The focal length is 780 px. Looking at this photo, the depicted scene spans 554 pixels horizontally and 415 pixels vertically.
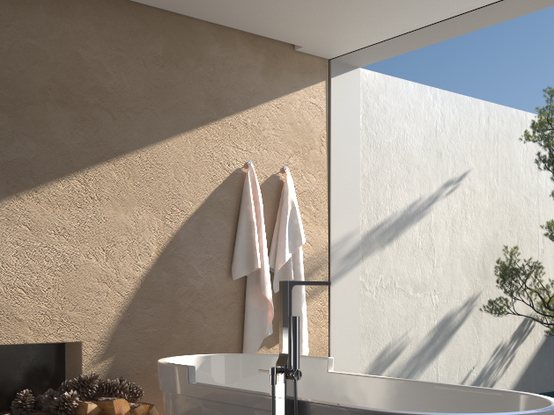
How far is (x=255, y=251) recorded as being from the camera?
578 centimetres

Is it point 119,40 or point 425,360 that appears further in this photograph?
point 425,360

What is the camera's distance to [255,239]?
580cm

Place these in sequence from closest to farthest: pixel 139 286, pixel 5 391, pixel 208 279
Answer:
pixel 5 391, pixel 139 286, pixel 208 279

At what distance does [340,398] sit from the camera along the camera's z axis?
3.88 metres

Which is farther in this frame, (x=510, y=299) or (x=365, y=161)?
(x=510, y=299)

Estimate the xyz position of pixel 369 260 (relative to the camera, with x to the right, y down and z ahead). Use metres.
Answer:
(0.80, 0.46, 6.75)

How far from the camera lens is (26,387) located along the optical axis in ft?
16.2

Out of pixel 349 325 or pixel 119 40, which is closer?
pixel 119 40

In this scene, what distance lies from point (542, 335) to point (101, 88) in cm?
555

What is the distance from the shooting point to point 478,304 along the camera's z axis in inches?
303

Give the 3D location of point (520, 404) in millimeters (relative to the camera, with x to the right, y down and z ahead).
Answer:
(980, 791, 3076)

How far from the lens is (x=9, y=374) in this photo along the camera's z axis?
487 cm

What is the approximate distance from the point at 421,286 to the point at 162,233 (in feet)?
9.17

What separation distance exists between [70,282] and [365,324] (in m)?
2.75

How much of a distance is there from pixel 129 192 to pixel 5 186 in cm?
85

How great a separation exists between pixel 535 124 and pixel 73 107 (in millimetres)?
4653

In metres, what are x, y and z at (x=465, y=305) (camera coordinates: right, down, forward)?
(1.83, 0.96, 7.56)

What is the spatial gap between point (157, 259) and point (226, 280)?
613 millimetres

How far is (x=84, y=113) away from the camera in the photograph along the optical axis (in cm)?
515

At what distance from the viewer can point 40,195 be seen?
4898 mm

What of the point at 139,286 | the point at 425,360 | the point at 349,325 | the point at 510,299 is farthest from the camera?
the point at 510,299

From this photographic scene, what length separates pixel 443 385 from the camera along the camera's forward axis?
11.2 ft
